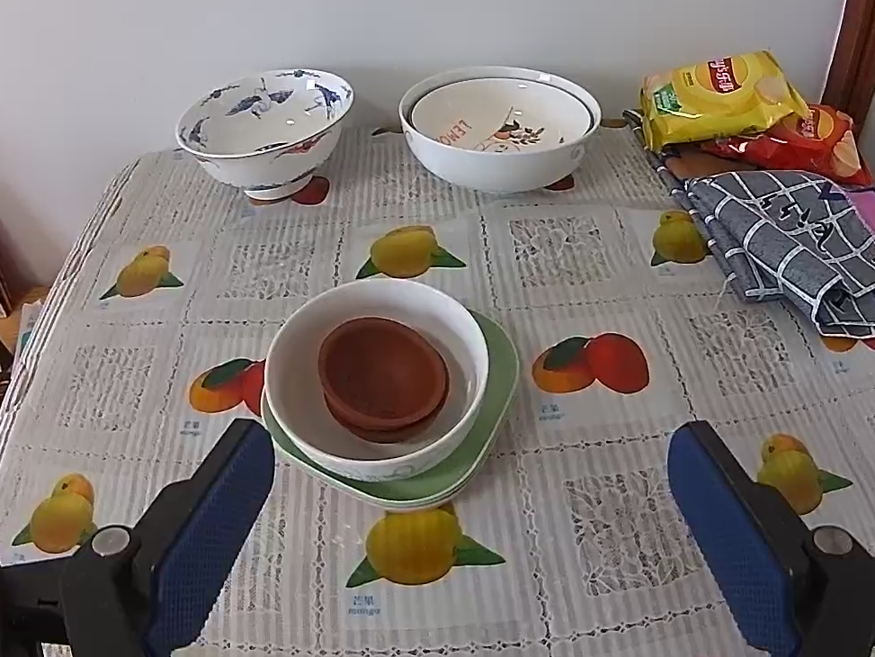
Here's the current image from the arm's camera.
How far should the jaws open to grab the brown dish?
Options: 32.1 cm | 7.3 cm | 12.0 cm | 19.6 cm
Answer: 7.3 cm
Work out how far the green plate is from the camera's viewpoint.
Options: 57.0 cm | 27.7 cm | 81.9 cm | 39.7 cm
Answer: 27.7 cm
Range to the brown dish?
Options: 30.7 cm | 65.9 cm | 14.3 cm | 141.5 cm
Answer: 30.7 cm
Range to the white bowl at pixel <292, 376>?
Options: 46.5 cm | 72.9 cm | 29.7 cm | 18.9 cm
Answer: 29.7 cm
